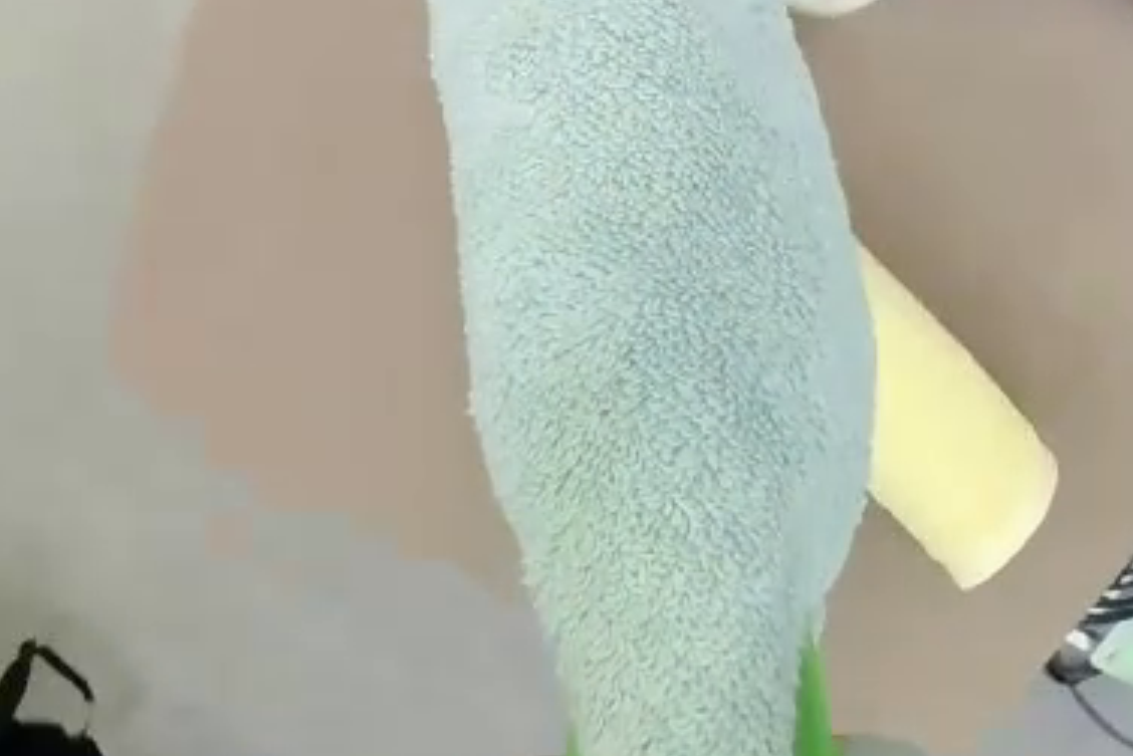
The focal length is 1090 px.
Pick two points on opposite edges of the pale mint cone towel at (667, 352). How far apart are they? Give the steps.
Physical span ≈ 5.5 cm
Edges: (467, 376), (868, 328)
Span in the image = √((868 - 467)² + (376 - 328)²) = 404 px
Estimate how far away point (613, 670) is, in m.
0.115
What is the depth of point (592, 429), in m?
0.127
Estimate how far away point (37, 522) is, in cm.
186.3
